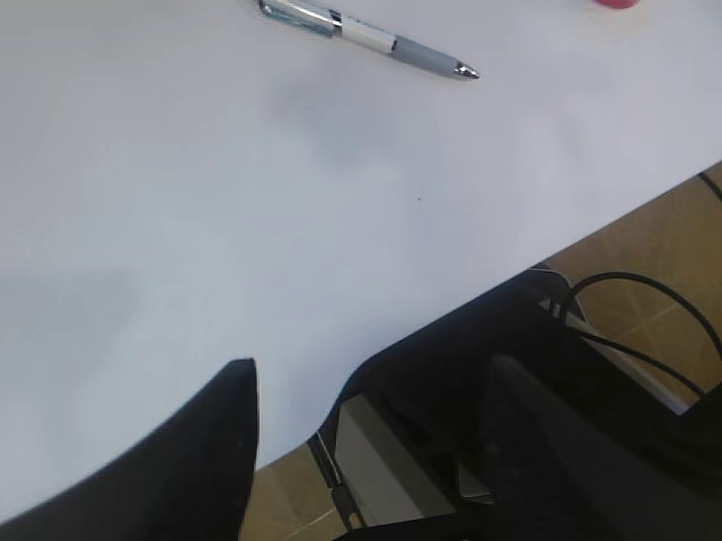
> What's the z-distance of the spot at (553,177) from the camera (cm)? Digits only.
35.1
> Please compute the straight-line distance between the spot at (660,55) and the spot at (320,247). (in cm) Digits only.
25.7
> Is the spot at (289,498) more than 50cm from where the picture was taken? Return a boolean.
true
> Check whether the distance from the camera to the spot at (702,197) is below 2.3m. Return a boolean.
true
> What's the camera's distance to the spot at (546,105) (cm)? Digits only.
35.1
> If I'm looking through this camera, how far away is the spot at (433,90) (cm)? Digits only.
33.7
